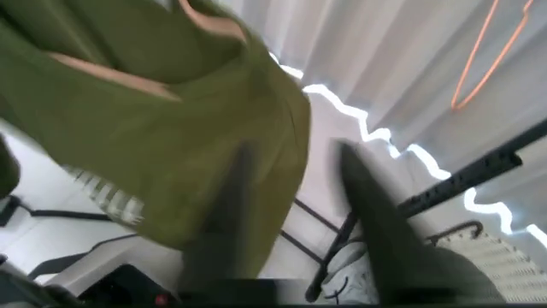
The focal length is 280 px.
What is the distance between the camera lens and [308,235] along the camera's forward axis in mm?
1075

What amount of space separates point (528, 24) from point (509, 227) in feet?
3.074

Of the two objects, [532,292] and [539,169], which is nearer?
[532,292]

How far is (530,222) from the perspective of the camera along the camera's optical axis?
122.6cm

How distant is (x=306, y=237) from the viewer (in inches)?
42.10

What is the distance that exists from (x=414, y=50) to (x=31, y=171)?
1480 mm

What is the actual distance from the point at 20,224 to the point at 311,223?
993 mm

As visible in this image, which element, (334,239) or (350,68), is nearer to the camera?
(334,239)

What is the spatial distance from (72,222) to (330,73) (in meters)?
1.255

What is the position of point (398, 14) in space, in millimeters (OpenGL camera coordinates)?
(464, 511, -1003)

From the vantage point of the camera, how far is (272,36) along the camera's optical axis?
4.735ft

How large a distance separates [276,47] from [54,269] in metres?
1.312

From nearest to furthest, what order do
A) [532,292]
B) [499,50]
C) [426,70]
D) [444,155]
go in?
1. [532,292]
2. [499,50]
3. [426,70]
4. [444,155]

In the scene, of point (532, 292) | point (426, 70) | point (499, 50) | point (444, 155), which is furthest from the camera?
point (444, 155)

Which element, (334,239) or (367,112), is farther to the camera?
(367,112)

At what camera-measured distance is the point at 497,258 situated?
0.721 meters

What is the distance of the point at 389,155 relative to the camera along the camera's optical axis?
1345 mm

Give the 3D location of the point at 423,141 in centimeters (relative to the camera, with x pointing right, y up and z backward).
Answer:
(71.7, 6.0, -130.0)

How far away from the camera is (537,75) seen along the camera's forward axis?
88.7cm

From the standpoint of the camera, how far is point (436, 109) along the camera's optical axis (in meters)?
1.123

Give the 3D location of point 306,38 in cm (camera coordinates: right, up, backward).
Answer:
(16.5, 55.8, -133.2)

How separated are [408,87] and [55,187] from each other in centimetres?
138.7

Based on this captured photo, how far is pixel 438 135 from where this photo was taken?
4.095 feet
